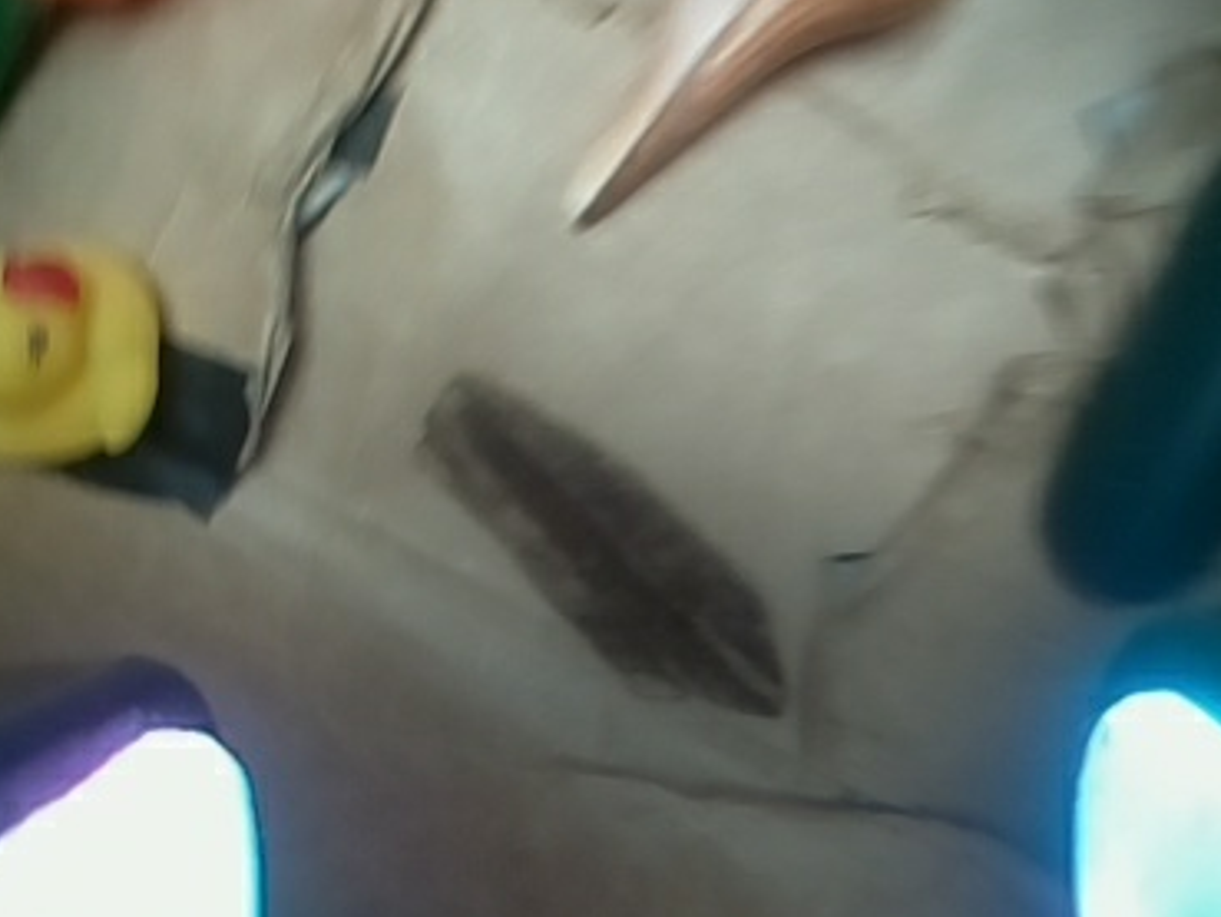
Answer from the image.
<question>Considering the gripper fingers open to 49 millimeters, is the wood chip too wide to fit between them? Return JSON.</question>
<answer>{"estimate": false}</answer>
<question>What 3D move in camera directions (left/right, up/down, forward/back) takes the wood chip @ (603, 544) to the position of the green bar @ (1219, 352)? Use millimeters. Count right and down and forward as positive. Return JSON.</question>
<answer>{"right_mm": 81, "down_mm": -29, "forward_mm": -26}</answer>
<question>If the robot picked up the brown paper @ (865, 326), which way would it have to carry it in the image to reach the wood chip, down or up? Return JSON.</question>
<answer>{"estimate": "down"}</answer>
<question>Looking at this image, is the brown paper @ (865, 326) placed to the right or the left of the green bar? Return JSON.</question>
<answer>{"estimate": "left"}</answer>
